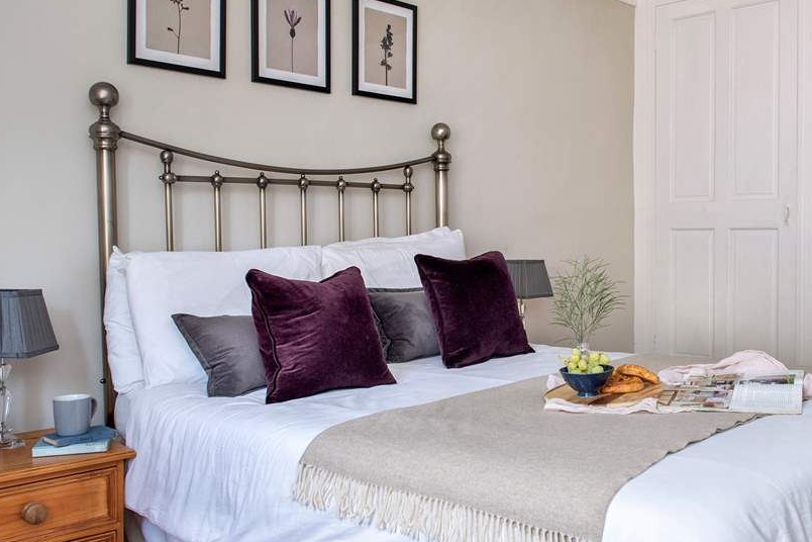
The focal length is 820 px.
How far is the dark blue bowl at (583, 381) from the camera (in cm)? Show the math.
Edges: (559, 371), (613, 368)
Real span ≈ 14.2 cm
Apparent span = √((613 - 559)² + (371 - 368)²) = 54 px
Distance from the camera = focal length × real span / apparent span = 820 × 14.2 / 54 = 215.6 cm
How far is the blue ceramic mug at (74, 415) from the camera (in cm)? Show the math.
Edges: (52, 411), (95, 411)
Real span ≈ 11.6 cm
Apparent span = 95 - 52 = 43 px
Distance from the camera = focal length × real span / apparent span = 820 × 11.6 / 43 = 221.2 cm
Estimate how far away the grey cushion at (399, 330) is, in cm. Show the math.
Edges: (395, 288), (415, 360)
Real span ≈ 26.5 cm
Apparent span = √((415 - 395)² + (360 - 288)²) = 75 px
Distance from the camera = focal length × real span / apparent span = 820 × 26.5 / 75 = 289.7 cm
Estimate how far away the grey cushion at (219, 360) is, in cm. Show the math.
Edges: (172, 316), (265, 386)
Real span ≈ 33.9 cm
Apparent span = √((265 - 172)² + (386 - 316)²) = 116 px
Distance from the camera = focal length × real span / apparent span = 820 × 33.9 / 116 = 239.6 cm
